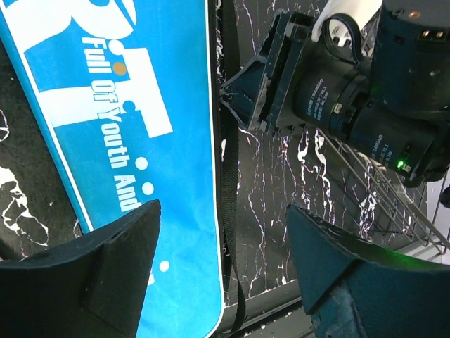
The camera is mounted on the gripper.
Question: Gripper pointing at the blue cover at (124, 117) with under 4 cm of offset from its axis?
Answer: No.

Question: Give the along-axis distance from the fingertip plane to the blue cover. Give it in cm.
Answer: About 11.3 cm.

